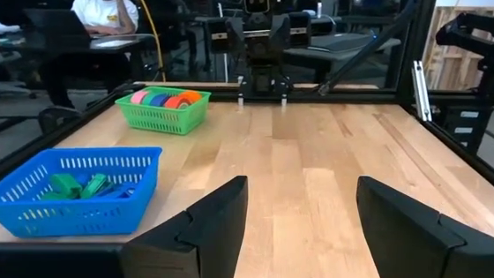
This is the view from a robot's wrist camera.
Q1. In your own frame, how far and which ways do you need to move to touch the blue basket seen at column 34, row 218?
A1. Left: 0.258 metres; down: 0.121 metres; forward: 0.148 metres

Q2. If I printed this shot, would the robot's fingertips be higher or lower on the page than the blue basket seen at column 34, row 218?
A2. Higher

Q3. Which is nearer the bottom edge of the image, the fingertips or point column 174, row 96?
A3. The fingertips

